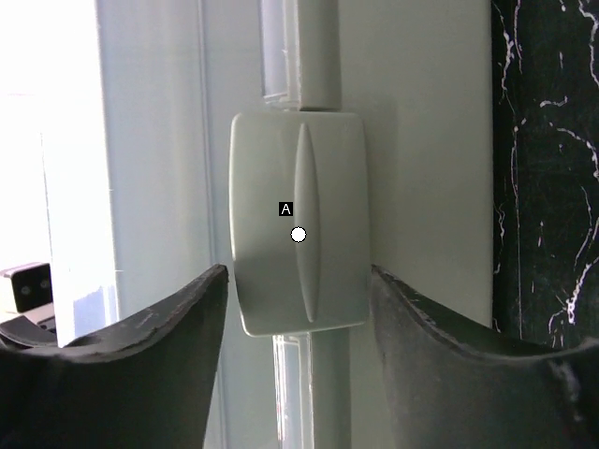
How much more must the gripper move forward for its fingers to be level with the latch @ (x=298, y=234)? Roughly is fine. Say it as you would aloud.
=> Nine millimetres.
